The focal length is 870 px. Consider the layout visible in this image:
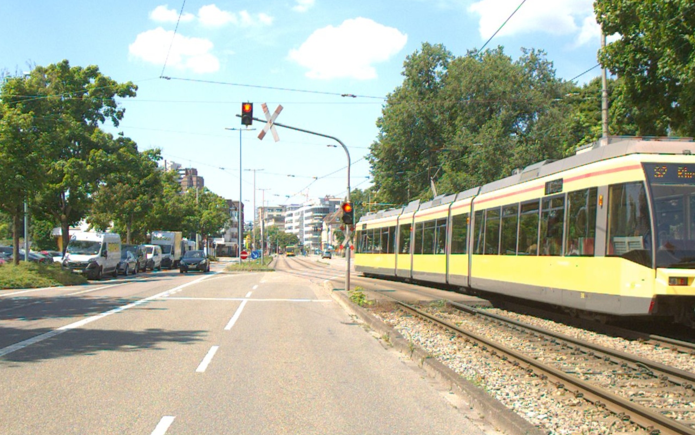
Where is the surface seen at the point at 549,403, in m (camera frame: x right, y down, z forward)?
(2.13, 1.88, 9.33)

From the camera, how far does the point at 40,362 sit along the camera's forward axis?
11581 millimetres

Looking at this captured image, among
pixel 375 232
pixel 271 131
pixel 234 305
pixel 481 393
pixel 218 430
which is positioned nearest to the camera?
pixel 218 430

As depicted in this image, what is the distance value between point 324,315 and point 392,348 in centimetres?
664

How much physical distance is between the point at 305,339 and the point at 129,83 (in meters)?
40.8

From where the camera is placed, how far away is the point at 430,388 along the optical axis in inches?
402

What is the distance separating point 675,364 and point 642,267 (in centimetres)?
294

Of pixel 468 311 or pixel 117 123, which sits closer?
pixel 468 311

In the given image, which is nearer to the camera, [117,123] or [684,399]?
[684,399]

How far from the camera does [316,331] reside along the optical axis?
679 inches

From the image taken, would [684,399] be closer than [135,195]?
Yes

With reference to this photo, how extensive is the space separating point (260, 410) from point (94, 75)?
4531 cm

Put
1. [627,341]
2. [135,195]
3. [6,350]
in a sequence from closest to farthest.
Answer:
[6,350] < [627,341] < [135,195]

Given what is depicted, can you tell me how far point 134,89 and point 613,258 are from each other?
41236mm

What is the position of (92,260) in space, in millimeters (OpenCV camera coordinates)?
(-13709, 2187, 46335)

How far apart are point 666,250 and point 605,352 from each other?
5.06m

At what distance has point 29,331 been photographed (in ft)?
52.8

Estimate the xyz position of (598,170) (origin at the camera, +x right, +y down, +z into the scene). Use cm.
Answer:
(472, -83, 1681)

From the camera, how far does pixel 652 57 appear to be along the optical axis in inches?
1099

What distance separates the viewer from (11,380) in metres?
9.88

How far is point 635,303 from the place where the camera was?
1526 cm

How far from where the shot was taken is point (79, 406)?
839 centimetres

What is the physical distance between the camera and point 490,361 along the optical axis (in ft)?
42.0
